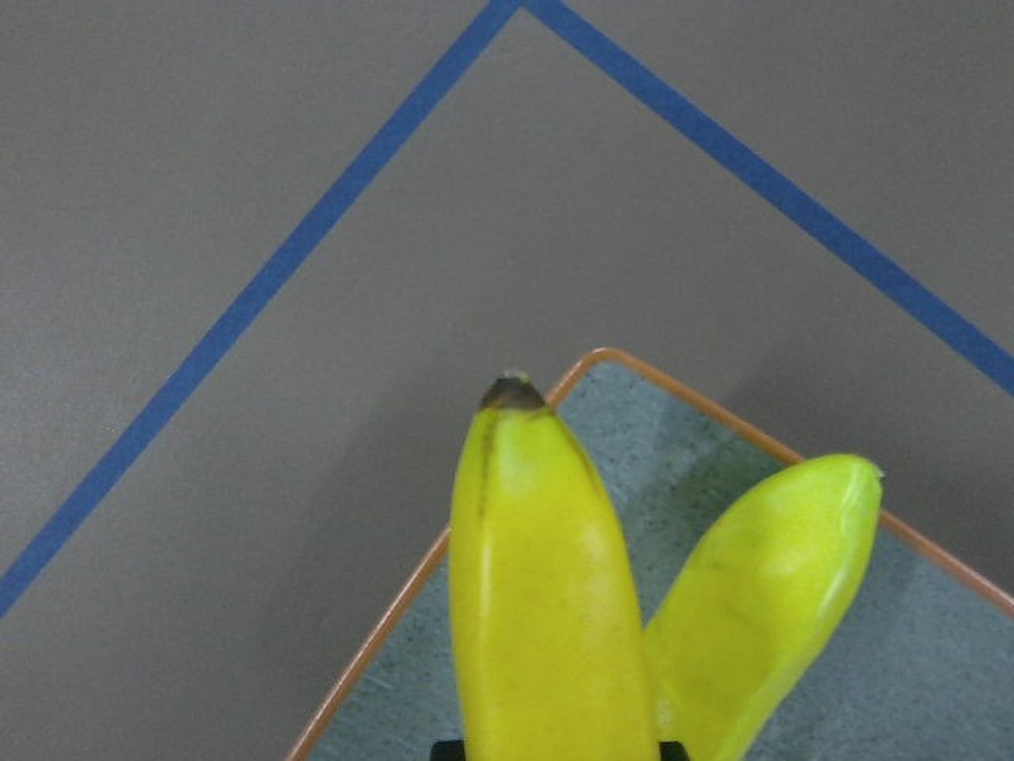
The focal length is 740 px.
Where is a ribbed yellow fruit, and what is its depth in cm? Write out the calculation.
Pixel: (547, 634)
Edge pixels: (450, 585), (627, 561)
Size in the image = sqrt((627 - 450)**2 + (585 - 561)**2) = 179 px
Physical size ~ 3.2 cm
Distance from the camera = focal length * physical size / size in the image = 740 * 3.2 / 179 = 13.2 cm
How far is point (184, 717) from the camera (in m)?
0.266
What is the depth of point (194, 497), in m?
0.269
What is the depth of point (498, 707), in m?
0.120
